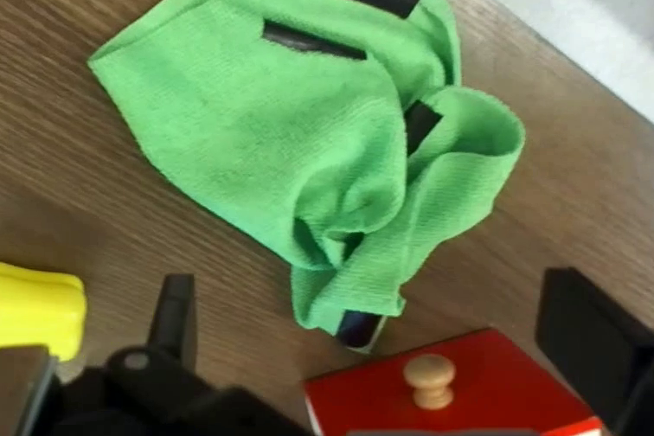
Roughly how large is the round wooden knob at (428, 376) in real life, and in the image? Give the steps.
True size ≈ 2.6 cm
Endpoints: (425, 408), (431, 355)
Size in the image = √((431 - 425)² + (408 - 355)²) = 53 px
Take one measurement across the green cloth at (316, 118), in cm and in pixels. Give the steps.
True size ≈ 14.1 cm
Endpoints: (214, 213), (444, 1)
Size in the image = √((444 - 214)² + (213 - 1)²) = 313 px
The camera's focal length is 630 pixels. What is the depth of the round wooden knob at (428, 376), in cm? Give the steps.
Distance from the camera = focal length × true size / size in the image = 630 × 2.6 / 53 = 30.9 cm
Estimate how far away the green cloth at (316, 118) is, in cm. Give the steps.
Distance from the camera = focal length × true size / size in the image = 630 × 14.1 / 313 = 28.4 cm
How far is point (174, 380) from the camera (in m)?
0.11
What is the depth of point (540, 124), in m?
0.33
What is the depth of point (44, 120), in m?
0.29
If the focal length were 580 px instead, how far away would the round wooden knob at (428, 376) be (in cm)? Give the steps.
Distance from the camera = focal length × true size / size in the image = 580 × 2.6 / 53 = 28.5 cm
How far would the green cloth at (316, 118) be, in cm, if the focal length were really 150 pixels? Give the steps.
Distance from the camera = focal length × true size / size in the image = 150 × 14.1 / 313 = 6.8 cm
